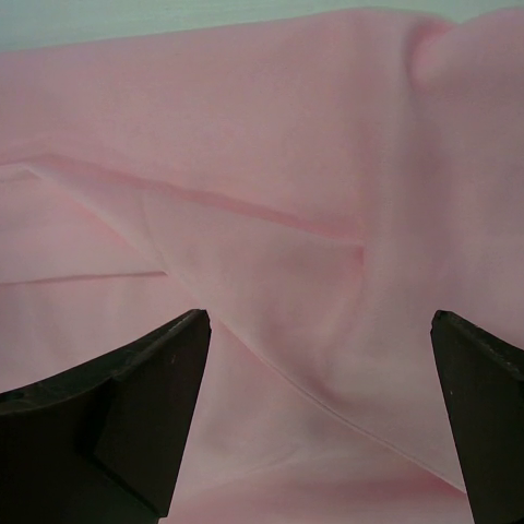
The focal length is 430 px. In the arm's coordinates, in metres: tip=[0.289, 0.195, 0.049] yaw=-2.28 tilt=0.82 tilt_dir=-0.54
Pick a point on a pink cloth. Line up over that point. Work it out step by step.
Pink cloth: at (323, 180)
Spot straight below the gripper: (337, 301)
Error right in the picture ≈ -0.007 m
Error up in the picture ≈ 0.054 m
Picture right, in the arm's axes = (cos(yaw), sin(yaw)) = (cos(-2.28), sin(-2.28)) = (-0.651, -0.759)
Picture up, in the arm's axes = (-sin(yaw), cos(yaw)) = (0.759, -0.651)
Move = error right × picture right + error up × picture up = -0.007 × (-0.651, -0.759) + 0.054 × (0.759, -0.651) = (0.046, -0.030) m
Goal = tip + move = (0.289, 0.195) + (0.046, -0.030) = (0.335, 0.165) m
Length of the move = √(0.046² + (-0.030)²) = 0.055 m
Lined up before moving (within 0.02 m)? 0.055 ≥ 0.02, so no
